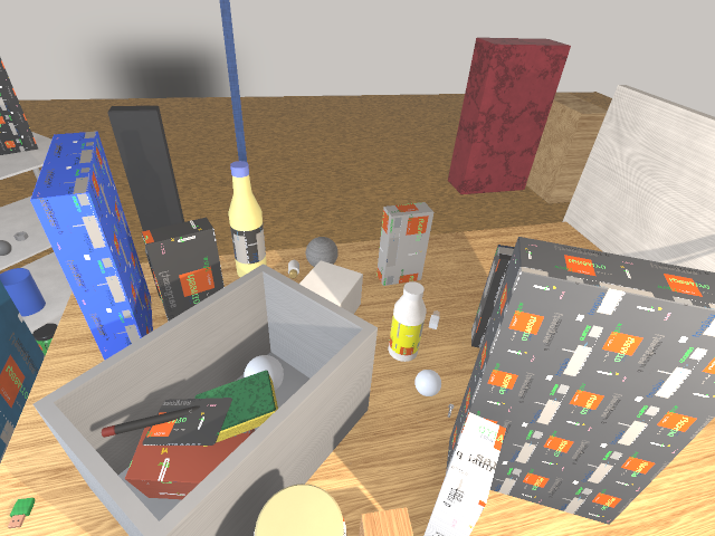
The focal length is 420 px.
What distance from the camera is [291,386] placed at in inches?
25.17

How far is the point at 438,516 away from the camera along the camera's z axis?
1.368ft

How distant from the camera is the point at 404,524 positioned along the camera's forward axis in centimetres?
43.5

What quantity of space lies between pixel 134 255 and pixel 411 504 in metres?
0.561

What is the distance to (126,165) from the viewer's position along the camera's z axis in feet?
5.830

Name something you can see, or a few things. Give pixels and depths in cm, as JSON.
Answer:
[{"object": "box", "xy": [93, 240], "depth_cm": 48.7}, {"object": "bottle", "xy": [246, 222], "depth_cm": 76.1}, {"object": "ball", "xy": [322, 250], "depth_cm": 83.7}]

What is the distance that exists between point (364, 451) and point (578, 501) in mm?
262

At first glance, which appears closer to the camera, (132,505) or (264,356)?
(132,505)

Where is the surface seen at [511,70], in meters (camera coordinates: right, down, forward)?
(0.898, -1.152, 2.463)

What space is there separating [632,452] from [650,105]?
72.5 centimetres

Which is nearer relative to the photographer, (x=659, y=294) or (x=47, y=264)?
(x=659, y=294)

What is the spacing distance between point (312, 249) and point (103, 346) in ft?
1.304

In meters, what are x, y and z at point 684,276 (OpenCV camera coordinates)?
(0.270, 0.007, 0.349)

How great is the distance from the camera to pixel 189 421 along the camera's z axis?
0.449 m

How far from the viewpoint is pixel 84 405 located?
44.1 centimetres

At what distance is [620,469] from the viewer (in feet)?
1.466

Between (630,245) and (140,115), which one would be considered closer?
(630,245)

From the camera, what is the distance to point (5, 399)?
79.5cm
